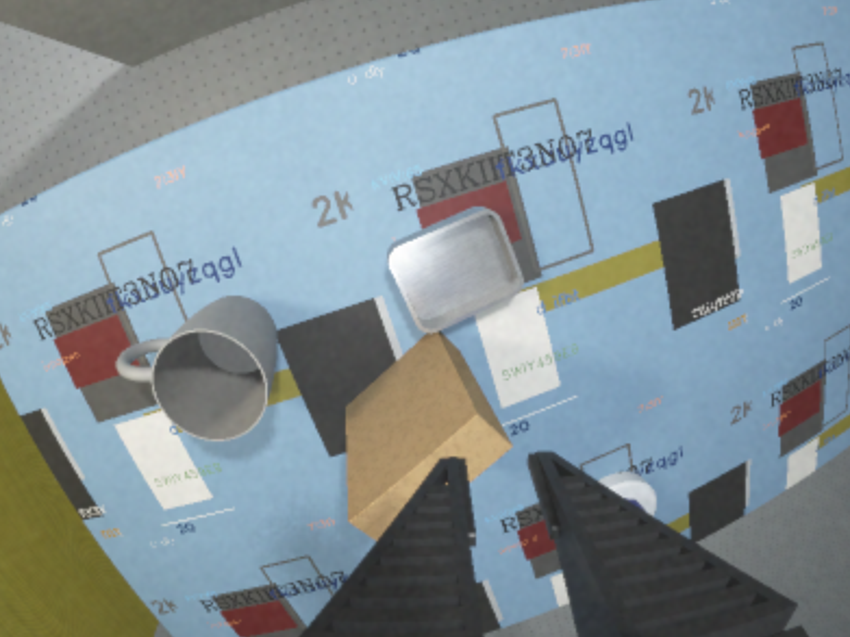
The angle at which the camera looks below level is 70 degrees.
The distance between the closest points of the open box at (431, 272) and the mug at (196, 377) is 9.6 cm.
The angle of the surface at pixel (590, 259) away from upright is 90 degrees.
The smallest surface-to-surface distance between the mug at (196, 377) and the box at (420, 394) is 6.7 cm.
